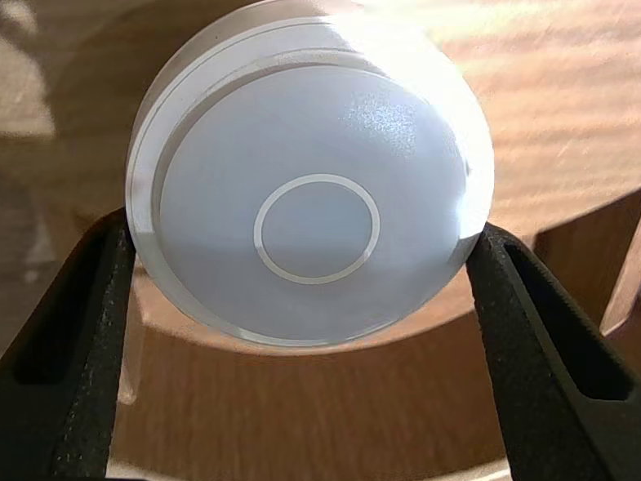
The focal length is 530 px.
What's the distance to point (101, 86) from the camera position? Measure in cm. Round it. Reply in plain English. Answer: In this image, the depth of point (101, 86) is roughly 14 centimeters.
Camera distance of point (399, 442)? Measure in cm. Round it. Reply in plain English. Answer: Point (399, 442) has a depth from the camera of 31 centimeters.
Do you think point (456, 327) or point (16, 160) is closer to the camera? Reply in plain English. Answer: Point (456, 327) and point (16, 160) differ in depth, and the closer of them is point (16, 160).
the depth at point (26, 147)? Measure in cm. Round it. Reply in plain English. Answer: From the viewpoint of this photo, point (26, 147) is 15 centimeters away.
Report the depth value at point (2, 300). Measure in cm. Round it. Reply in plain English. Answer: Point (2, 300) lies at roughly 85 centimeters from the camera.
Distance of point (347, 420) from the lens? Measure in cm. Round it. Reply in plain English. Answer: Point (347, 420) appears at a camera distance of 32 centimeters.
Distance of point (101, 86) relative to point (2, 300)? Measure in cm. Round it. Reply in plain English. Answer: In the real scene, point (2, 300) and point (101, 86) are separated by 87 centimeters, point to point.
